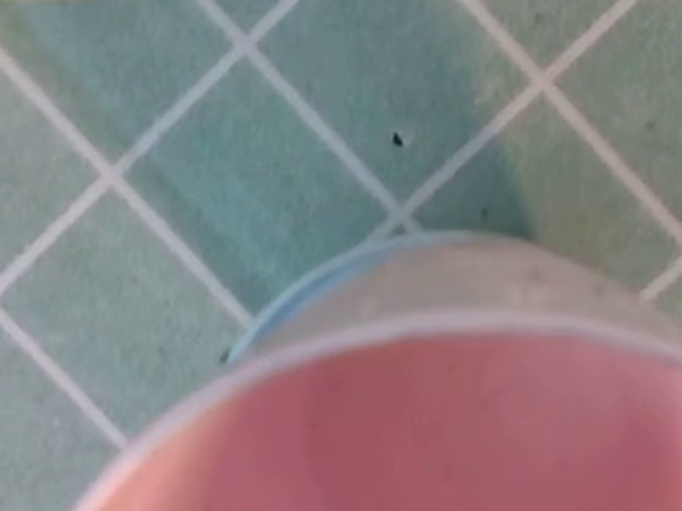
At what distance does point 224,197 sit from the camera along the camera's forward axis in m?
0.276

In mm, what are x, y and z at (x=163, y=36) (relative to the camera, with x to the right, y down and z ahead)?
(-37, -46, 273)

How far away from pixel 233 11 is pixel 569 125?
0.075 meters

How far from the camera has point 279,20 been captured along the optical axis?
0.271 meters

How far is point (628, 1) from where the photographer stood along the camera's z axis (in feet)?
0.877

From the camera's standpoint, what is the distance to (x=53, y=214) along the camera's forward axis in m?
0.279

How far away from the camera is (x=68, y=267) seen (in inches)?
11.02

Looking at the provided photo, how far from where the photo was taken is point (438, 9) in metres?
0.269

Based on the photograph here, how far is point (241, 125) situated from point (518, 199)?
0.061 metres

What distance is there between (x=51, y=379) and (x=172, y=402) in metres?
0.027

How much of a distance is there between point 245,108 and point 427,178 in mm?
42

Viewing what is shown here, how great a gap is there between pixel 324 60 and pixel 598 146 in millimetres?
61

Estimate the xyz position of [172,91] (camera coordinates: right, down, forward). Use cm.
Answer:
(-3.6, -3.5, 27.4)

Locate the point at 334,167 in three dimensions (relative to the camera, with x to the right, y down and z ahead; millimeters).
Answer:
(-1, -19, 274)

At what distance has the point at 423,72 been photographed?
0.271 m

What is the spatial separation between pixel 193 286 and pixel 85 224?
0.027m

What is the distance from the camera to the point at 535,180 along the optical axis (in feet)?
0.893

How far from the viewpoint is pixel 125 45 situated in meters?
0.274
